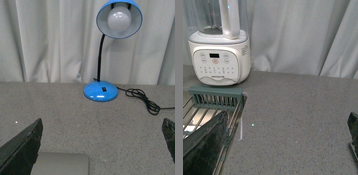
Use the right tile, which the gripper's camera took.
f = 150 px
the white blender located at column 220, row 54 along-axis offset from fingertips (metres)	0.375
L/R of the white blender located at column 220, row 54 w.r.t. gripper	left
